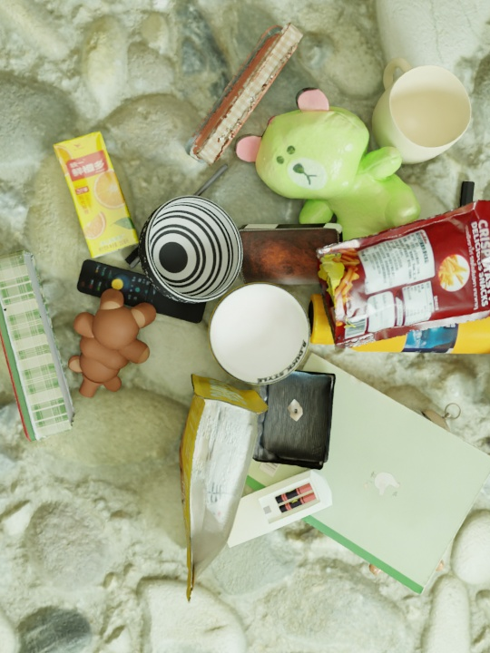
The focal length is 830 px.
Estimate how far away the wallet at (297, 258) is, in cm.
96.3
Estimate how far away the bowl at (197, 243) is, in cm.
95.4
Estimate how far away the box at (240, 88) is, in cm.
95.3
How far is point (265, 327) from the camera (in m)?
0.942
